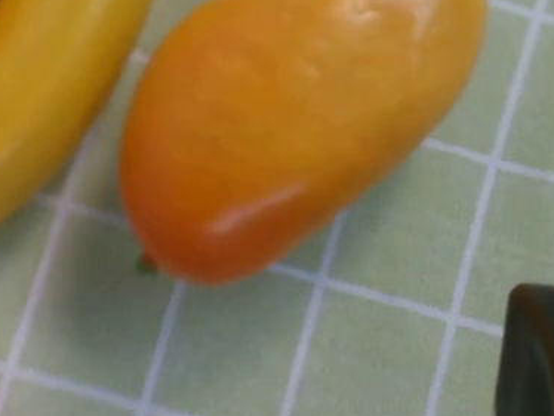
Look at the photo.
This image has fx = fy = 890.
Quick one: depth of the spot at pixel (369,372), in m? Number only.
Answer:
0.260
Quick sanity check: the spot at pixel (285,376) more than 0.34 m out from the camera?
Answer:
Nope
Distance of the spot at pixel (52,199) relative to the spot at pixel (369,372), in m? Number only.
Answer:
0.105
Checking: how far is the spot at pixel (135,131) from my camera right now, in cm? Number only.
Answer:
21.8
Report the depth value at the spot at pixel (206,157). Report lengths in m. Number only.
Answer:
0.208
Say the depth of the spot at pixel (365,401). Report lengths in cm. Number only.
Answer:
25.9
